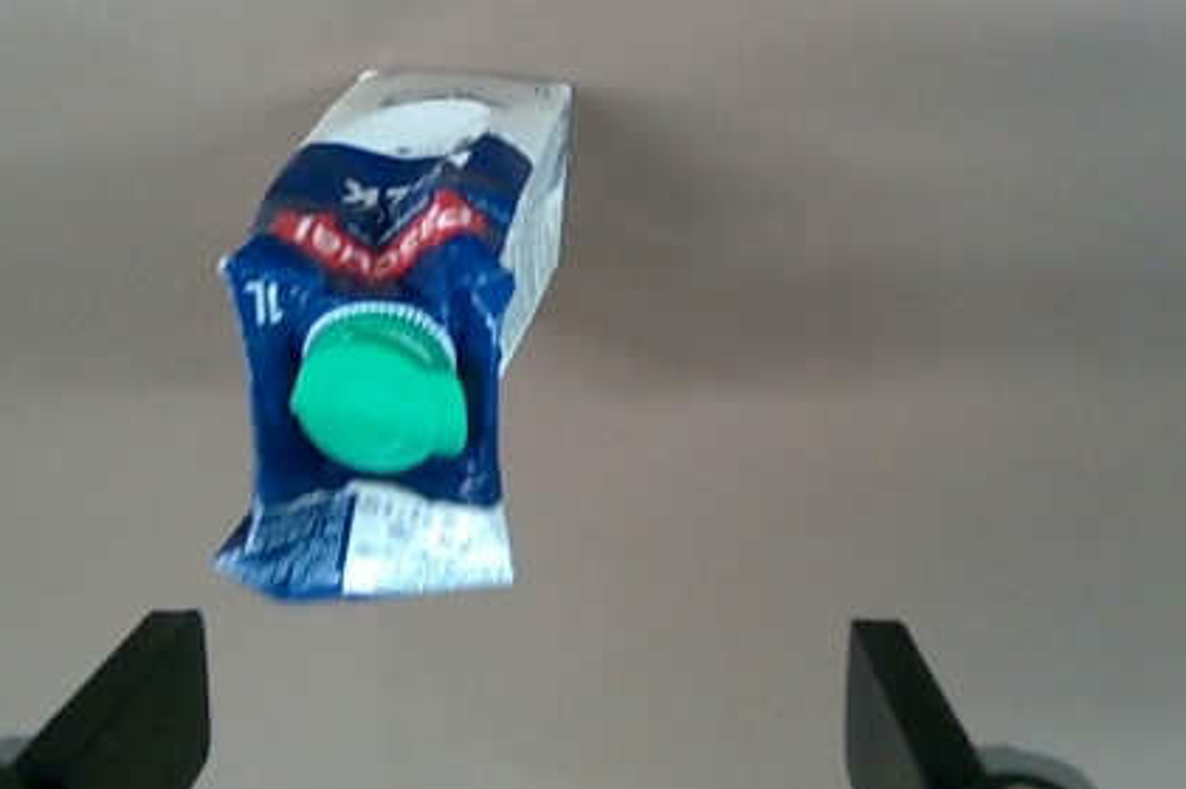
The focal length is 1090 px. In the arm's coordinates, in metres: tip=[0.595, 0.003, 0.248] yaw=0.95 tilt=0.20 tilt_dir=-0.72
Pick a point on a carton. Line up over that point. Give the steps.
Carton: pixel (398, 370)
Spot straight below the gripper: (586, 202)
Offset right in the image ≈ -0.029 m
Offset up in the image ≈ 0.022 m (as if seen from straight overhead; perspective puts the point's pixel below the landing spot)
Image right, in the arm's axes = (cos(yaw), sin(yaw)) = (cos(0.95), sin(0.95)) = (0.582, 0.813)
Image up, in the arm's axes = (-sin(yaw), cos(yaw)) = (-0.813, 0.582)
Move = offset right * image right + offset up * image up = -0.029 * (0.582, 0.813) + 0.022 * (-0.813, 0.582) = (-0.035, -0.011) m
Goal = tip + move = (0.595, 0.003) + (-0.035, -0.011) = (0.560, -0.008) m
Distance to move = sqrt((-0.035)^2 + (-0.011)^2) = 0.037 m
Lined up before moving (within 0.02 m)? 0.037 >= 0.02, so no
